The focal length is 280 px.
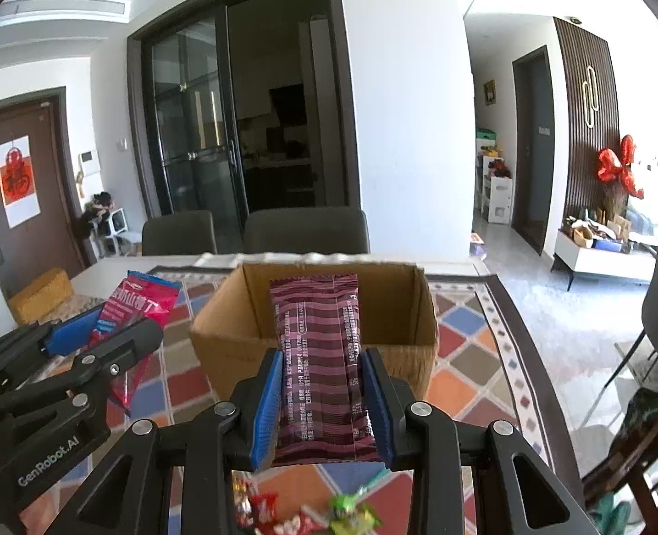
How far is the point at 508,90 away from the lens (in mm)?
2438

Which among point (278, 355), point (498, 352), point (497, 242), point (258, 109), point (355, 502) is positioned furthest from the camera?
point (258, 109)

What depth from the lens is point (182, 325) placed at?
50.3 cm

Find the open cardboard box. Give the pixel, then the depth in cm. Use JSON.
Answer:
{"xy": [226, 326], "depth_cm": 32.0}

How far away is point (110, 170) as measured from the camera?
1665mm

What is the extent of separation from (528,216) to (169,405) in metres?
3.555

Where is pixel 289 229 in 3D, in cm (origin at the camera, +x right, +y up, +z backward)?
(-11.3, 11.0, -80.0)

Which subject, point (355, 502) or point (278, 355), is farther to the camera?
point (355, 502)

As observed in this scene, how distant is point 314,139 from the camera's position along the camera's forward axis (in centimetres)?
157.1

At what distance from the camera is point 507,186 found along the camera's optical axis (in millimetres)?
2838

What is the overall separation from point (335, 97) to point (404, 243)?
87.9 centimetres

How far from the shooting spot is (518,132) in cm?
248.2

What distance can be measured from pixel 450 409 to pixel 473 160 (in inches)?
50.75

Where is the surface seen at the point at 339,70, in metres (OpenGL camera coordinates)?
(0.056, 0.972, -1.153)

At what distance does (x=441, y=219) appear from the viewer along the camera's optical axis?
137.8 cm

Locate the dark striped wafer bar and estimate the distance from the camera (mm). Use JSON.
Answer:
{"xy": [320, 367], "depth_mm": 113}

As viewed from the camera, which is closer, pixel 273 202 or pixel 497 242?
pixel 497 242

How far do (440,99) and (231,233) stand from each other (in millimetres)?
1511

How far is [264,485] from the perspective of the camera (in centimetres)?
22.8
